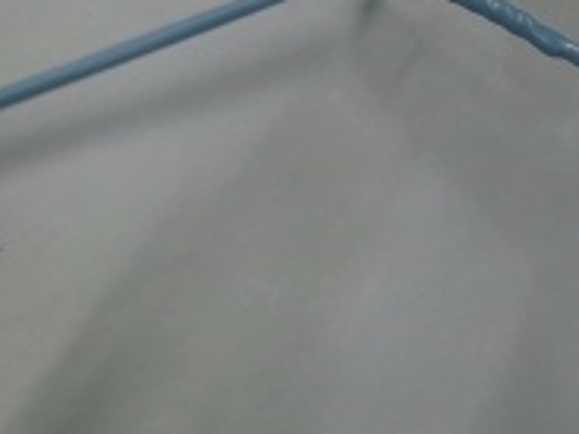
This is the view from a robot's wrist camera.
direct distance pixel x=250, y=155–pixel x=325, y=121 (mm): 23
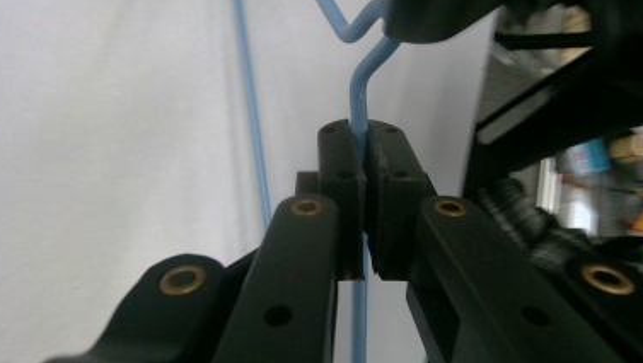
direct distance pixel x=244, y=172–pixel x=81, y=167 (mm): 74
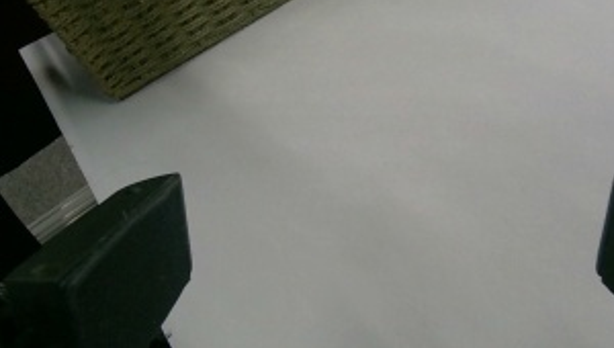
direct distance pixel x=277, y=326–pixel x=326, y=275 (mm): 36
